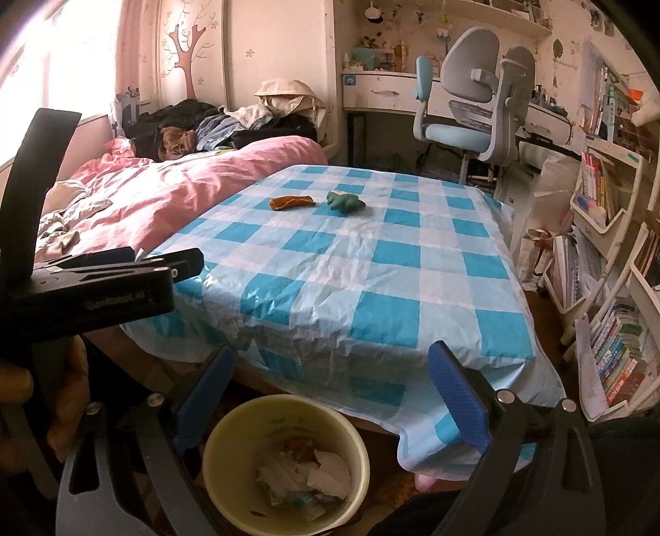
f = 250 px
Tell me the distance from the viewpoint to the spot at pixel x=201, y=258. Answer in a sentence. Seen from the camera, the spot at pixel x=201, y=258 lies at a depth of 15.1 centimetres.
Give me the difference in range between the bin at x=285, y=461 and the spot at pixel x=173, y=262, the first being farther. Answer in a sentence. The distance from the camera to the bin at x=285, y=461 exceeds that to the spot at pixel x=173, y=262 by 25.1 centimetres.
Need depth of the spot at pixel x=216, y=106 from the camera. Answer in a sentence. The camera is separated from the spot at pixel x=216, y=106 by 110.5 centimetres.
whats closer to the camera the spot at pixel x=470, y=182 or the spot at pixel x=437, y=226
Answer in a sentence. Out of the spot at pixel x=470, y=182 and the spot at pixel x=437, y=226, closest to the camera is the spot at pixel x=437, y=226.
